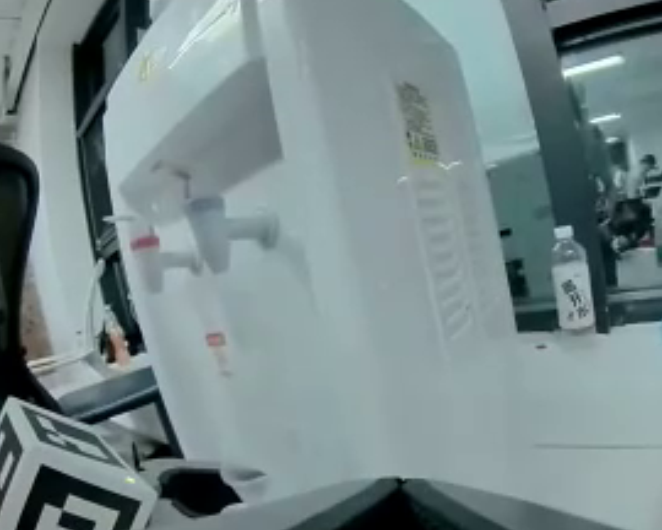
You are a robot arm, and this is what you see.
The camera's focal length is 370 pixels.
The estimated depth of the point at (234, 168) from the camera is 11 in.
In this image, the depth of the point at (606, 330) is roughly 22 in.
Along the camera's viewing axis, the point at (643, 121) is 23 in out.
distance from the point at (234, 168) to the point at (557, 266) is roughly 21 in
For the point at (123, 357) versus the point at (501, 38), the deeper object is the point at (123, 357).
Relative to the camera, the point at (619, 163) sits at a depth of 25 in.
